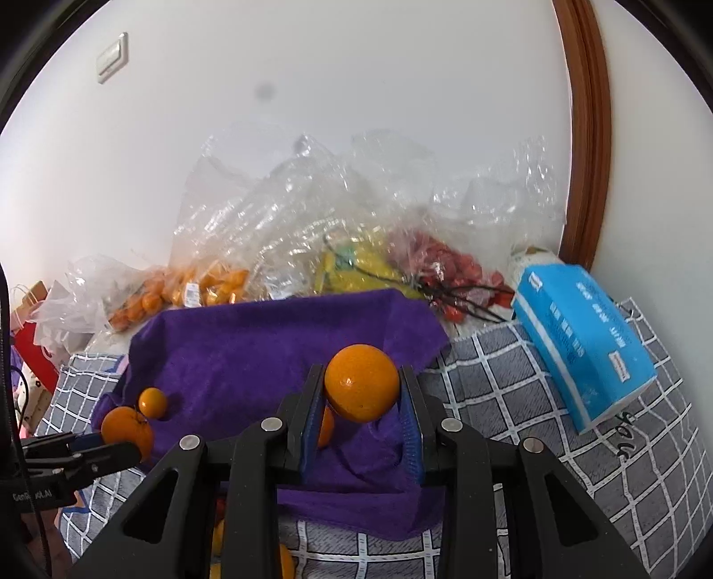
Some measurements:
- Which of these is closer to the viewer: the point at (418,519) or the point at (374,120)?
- The point at (418,519)
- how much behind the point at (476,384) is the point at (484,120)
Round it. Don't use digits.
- Nine centimetres
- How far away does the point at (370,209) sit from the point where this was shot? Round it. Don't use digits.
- Twenty-seven centimetres
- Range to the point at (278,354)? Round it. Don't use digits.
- Twenty-eight centimetres
